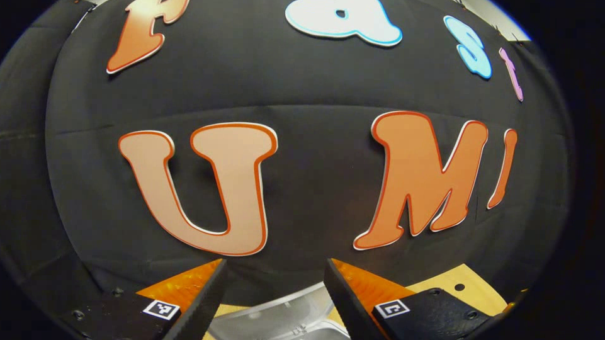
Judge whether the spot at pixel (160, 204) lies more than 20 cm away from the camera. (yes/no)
yes
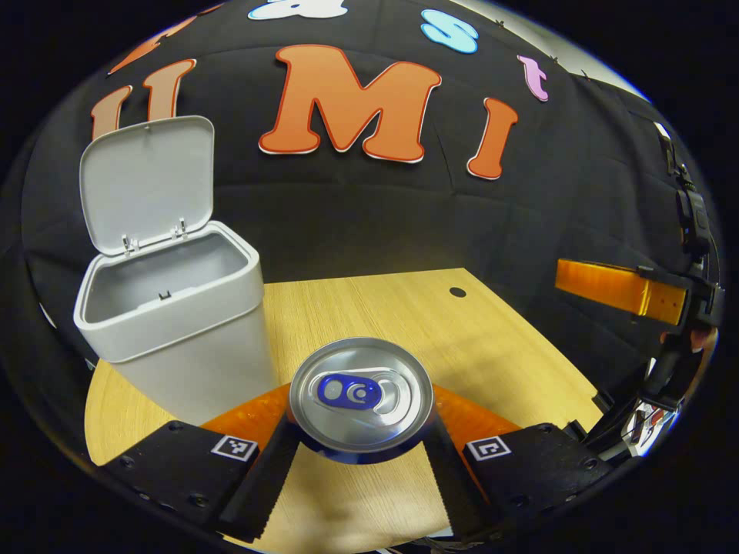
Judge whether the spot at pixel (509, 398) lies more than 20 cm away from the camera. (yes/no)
yes
